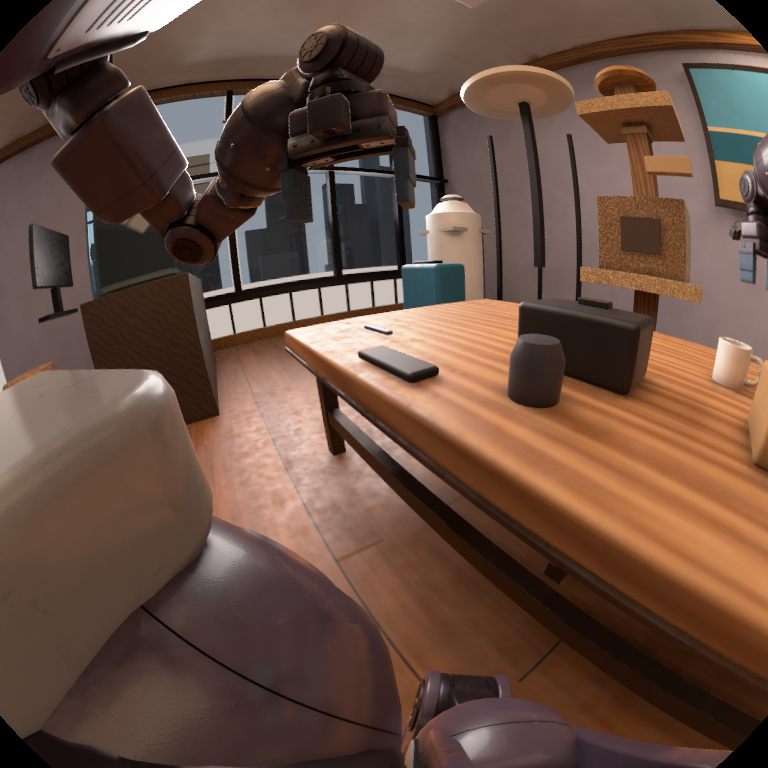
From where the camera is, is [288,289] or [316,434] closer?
[316,434]

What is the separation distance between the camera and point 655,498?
6.97 inches

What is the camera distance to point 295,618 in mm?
60

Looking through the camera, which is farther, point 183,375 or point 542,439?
point 183,375

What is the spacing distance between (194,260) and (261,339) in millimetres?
2778

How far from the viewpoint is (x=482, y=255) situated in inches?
85.54

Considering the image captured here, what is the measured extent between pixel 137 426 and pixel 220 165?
0.360m

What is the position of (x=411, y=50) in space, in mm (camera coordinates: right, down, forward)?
(270, -3277, 1699)

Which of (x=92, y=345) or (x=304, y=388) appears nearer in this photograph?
(x=92, y=345)

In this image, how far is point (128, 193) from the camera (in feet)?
0.806

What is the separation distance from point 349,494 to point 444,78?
4155 millimetres

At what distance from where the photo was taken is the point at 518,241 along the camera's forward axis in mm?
2892

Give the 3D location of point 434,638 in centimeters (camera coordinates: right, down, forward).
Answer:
(9.6, 48.2, 43.3)

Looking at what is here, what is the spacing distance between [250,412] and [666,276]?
6.647ft

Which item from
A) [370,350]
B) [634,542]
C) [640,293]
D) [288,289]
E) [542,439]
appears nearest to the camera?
[634,542]

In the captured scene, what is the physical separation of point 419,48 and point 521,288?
2.870m

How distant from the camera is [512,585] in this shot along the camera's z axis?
37.5cm

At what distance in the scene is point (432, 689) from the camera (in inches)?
6.16

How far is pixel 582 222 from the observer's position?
2176 mm

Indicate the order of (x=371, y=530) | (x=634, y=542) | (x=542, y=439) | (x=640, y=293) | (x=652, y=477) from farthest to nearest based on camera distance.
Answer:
(x=640, y=293) > (x=371, y=530) > (x=542, y=439) > (x=652, y=477) > (x=634, y=542)

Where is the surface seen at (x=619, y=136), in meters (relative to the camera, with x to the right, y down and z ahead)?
(1.274, -1.339, 0.902)

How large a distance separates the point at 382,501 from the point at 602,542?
0.704 meters

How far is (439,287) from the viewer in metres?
1.666
